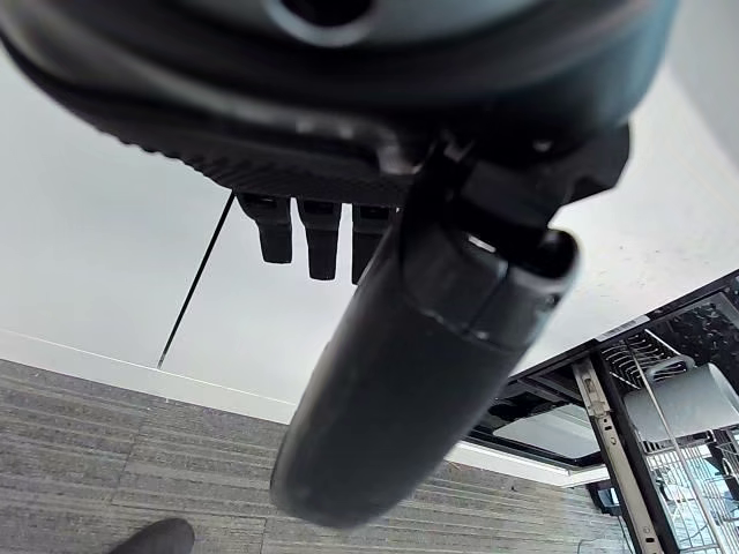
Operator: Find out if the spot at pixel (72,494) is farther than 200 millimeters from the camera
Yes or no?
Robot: yes
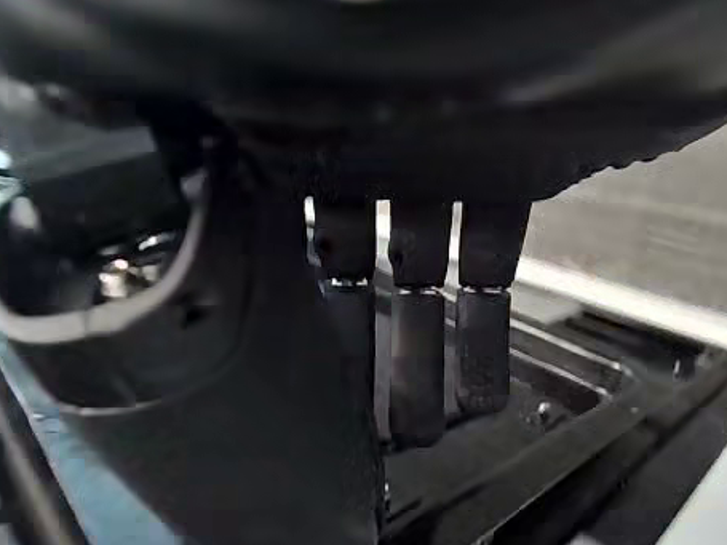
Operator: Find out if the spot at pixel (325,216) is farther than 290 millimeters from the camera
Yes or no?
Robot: no
